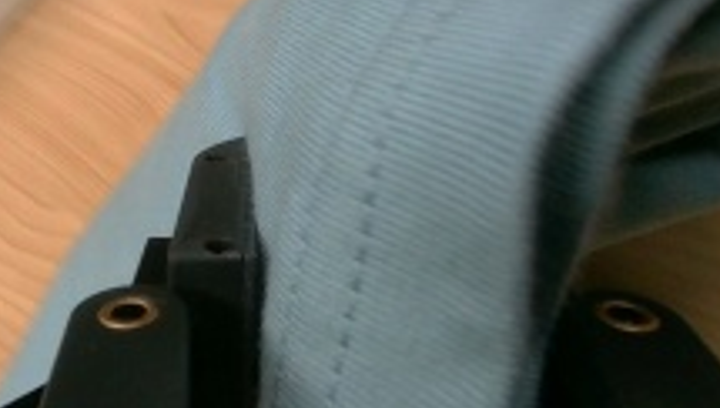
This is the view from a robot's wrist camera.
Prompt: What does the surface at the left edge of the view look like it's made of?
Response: It looks like wood, or a wood-grain laminate.

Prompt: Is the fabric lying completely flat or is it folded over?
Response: It's folded over, with a raised loop near the gripper.

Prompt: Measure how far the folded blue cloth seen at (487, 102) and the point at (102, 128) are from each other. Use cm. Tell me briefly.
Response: They're about 25.1 cm apart.

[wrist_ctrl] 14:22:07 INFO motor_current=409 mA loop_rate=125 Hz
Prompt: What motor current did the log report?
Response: 409 mA

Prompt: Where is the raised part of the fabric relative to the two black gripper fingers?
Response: It's between the two fingers.

